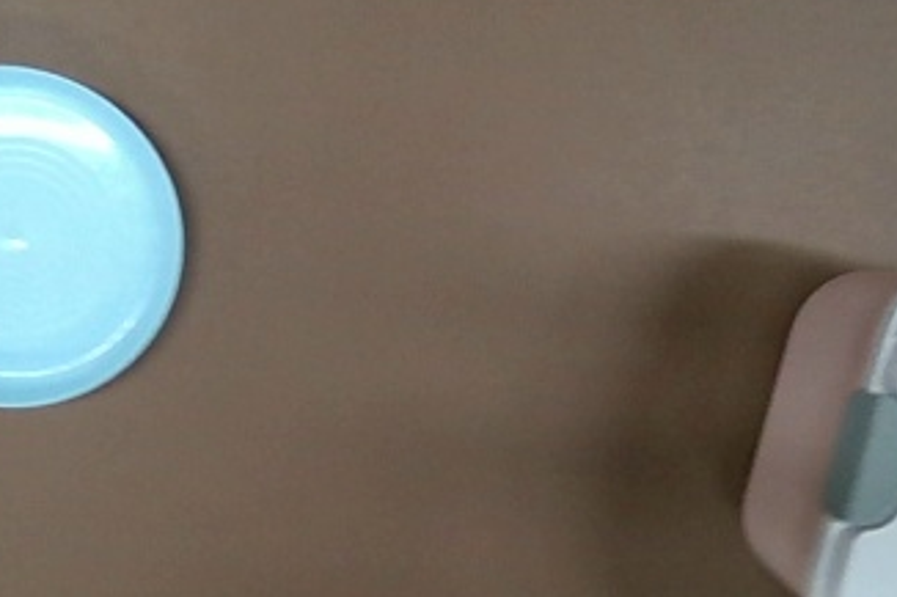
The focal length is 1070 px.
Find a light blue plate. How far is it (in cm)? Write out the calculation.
Location: (4, 226)
Endpoints: (5, 67), (5, 405)
Span in pixels = 405 - 67 = 338 px
True span ~ 18.5 cm
Depth = focal length * true span / span in pixels = 1070 * 18.5 / 338 = 58.6 cm
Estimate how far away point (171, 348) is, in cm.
61.6
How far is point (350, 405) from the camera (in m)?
0.64
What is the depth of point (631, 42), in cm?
63.1
